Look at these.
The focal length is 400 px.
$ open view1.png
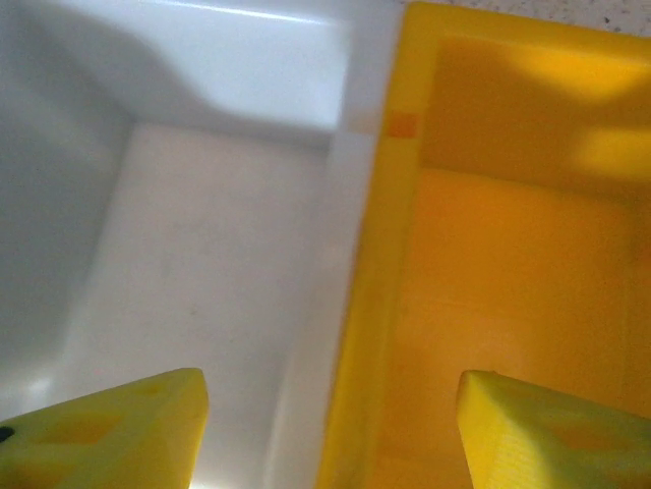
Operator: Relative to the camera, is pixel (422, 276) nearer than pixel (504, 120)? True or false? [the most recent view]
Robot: False
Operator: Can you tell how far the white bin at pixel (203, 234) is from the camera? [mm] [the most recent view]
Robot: 172
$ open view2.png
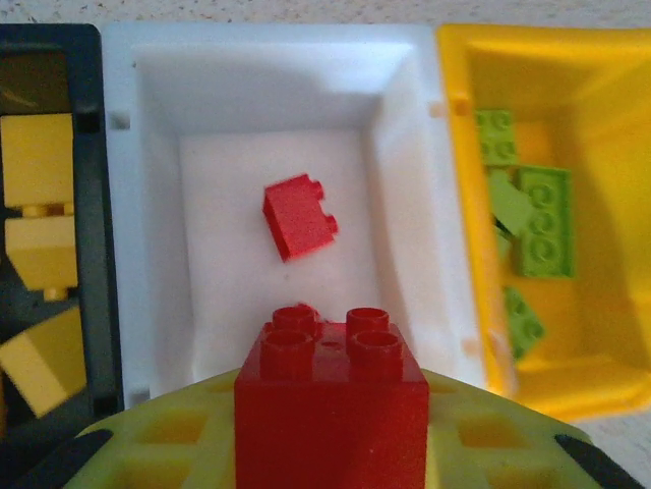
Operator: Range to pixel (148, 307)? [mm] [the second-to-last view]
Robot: 167
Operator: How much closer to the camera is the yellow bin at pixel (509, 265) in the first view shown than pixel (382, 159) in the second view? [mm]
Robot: 32
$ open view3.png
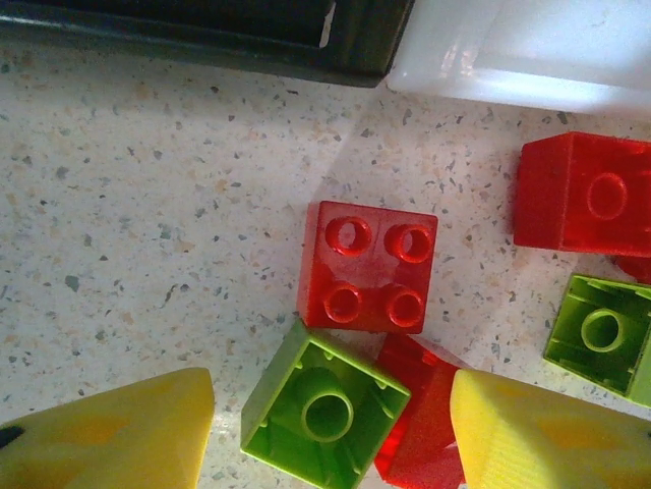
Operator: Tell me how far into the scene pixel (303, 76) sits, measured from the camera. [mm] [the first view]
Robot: 126
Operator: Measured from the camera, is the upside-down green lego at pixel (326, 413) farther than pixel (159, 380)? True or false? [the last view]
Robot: True
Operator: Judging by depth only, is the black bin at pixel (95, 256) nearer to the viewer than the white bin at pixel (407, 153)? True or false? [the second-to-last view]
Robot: True
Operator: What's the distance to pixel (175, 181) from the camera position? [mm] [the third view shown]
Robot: 107
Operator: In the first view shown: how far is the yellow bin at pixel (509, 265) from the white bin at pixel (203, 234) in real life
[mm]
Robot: 129
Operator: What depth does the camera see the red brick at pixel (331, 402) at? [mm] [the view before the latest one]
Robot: 62
